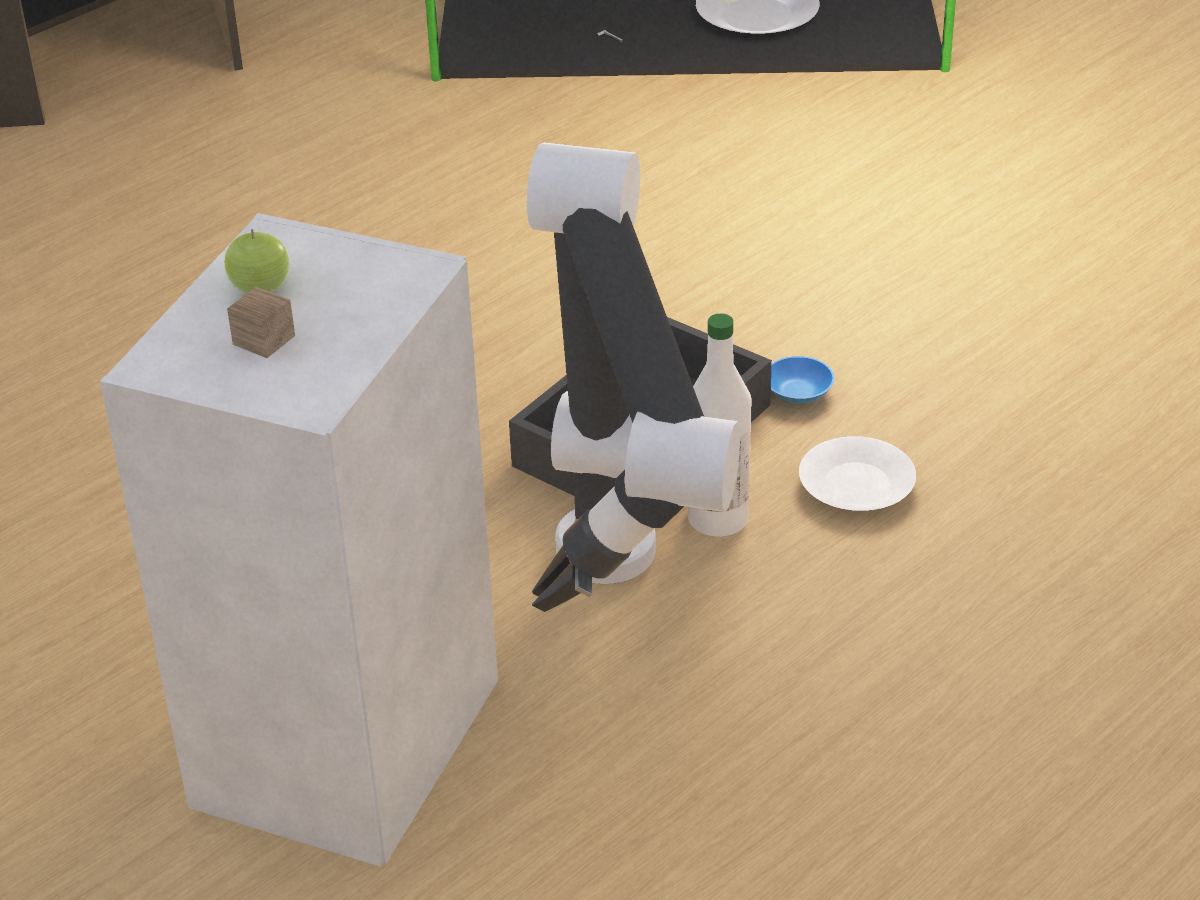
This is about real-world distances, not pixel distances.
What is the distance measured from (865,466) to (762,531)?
0.182m

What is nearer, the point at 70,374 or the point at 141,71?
the point at 70,374

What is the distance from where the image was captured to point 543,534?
277.7cm

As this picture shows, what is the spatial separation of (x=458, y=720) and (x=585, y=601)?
0.884ft

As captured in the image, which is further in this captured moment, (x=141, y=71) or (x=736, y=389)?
(x=141, y=71)

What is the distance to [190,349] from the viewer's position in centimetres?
210.7

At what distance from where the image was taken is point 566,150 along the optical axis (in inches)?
92.41

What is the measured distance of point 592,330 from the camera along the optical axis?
246.4 centimetres

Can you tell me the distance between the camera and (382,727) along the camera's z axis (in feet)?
7.464

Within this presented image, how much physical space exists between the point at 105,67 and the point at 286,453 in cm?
189.1

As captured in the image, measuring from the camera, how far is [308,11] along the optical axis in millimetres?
3864

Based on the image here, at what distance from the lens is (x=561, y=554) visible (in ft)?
7.866

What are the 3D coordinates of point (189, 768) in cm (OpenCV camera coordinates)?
(-44.0, 34.1, 239.2)

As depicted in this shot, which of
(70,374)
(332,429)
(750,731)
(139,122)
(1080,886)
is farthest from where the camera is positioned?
(139,122)

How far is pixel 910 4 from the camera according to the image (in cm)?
380.2

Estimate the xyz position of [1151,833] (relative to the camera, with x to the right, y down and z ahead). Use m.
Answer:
(0.587, 0.408, 2.377)

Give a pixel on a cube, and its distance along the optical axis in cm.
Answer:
(261,322), 206.7 cm

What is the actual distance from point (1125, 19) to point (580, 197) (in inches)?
69.70

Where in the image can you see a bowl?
[800,379]
